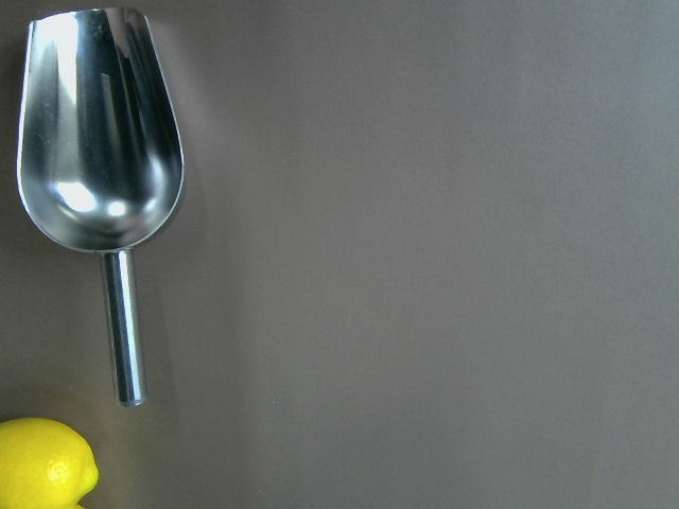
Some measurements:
Q1. Which is the more distant of point column 379, row 284 and point column 58, row 216? Answer in a sentence.
A1. Point column 379, row 284 lies farther out.

Q2. Measure the straight-line distance from point column 422, row 399 to point column 379, row 115. I need it in inches. Answer in a sentence.
A2. It's about 8.1 in.

Q3. Depth estimate for point column 569, row 82, please. I need it in inches. Tell me briefly.
A3. Depth: 12.4 in.

